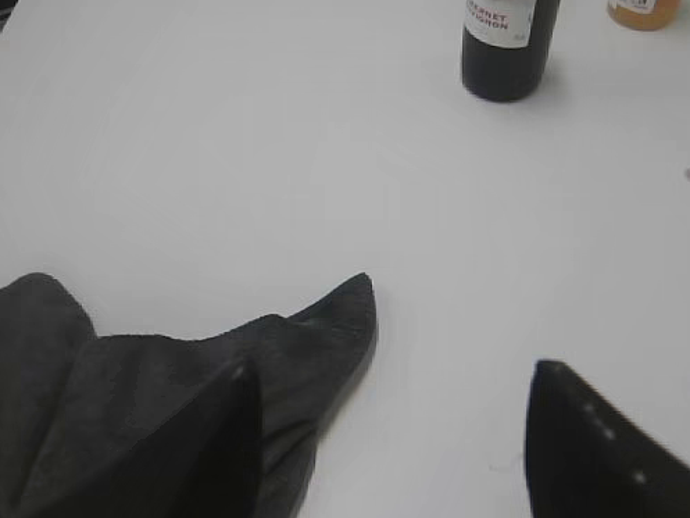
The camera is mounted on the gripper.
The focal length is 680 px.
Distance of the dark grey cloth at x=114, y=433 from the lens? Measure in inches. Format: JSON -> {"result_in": 11.9}
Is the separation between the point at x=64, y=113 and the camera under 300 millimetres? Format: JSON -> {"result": false}
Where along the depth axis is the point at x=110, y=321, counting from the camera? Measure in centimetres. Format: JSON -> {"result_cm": 36.9}
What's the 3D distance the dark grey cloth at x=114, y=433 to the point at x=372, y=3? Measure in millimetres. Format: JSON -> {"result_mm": 384}
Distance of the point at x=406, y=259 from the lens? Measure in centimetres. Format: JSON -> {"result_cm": 38.0}
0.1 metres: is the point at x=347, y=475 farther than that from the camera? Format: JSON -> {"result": true}
